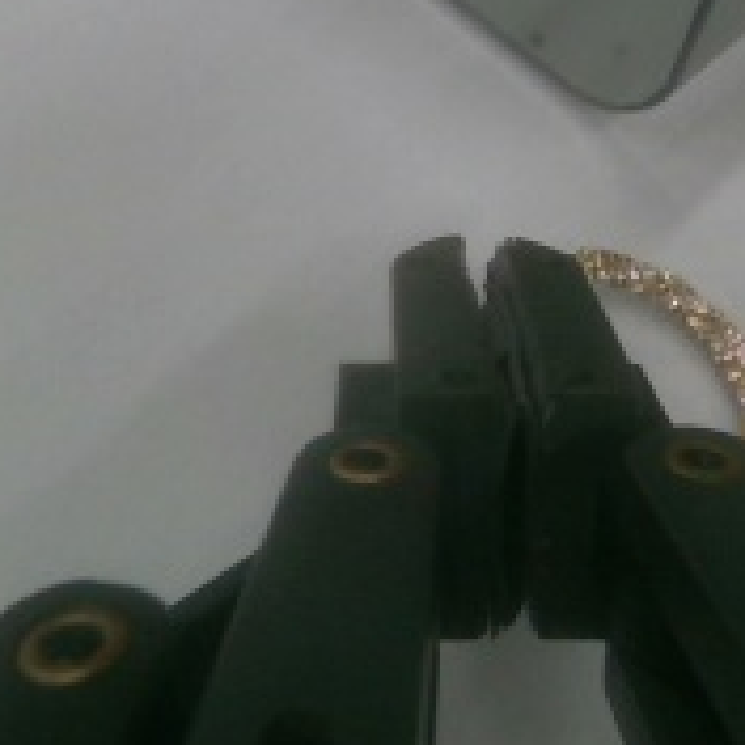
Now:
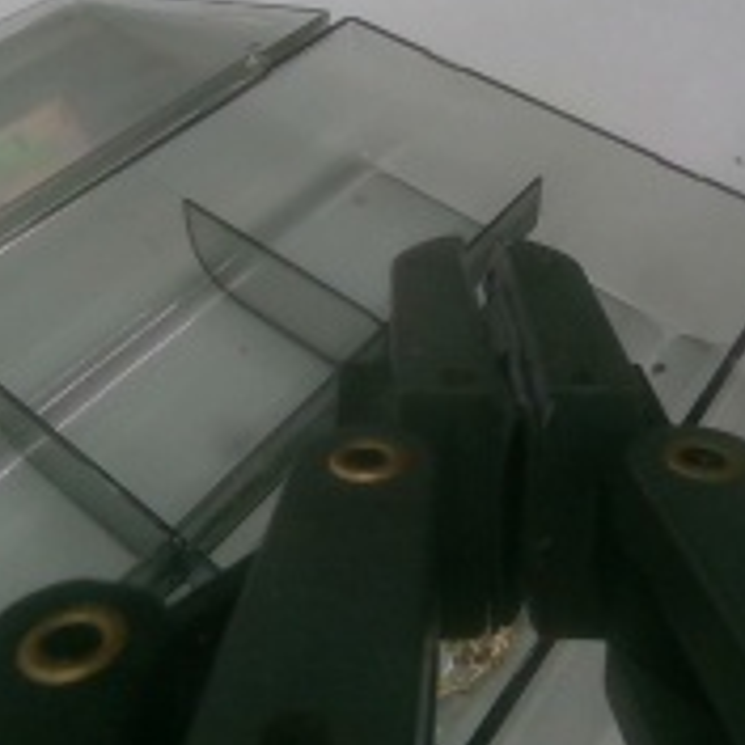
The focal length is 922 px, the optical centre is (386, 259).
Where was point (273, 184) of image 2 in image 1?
out of view
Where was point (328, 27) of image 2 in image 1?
out of view
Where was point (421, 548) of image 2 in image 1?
on the gripper
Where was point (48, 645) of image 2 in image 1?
on the gripper
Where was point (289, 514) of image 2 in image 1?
on the gripper
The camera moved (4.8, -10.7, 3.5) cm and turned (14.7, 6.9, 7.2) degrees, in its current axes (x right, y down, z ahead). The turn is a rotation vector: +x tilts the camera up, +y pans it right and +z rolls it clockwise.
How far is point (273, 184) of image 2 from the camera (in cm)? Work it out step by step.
Same point in image 1: out of view, so can't triangulate
Depth by eye ≈ 25.0 cm
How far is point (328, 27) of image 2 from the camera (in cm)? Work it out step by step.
Same point in image 1: out of view, so can't triangulate
Depth by eye ≈ 23.1 cm
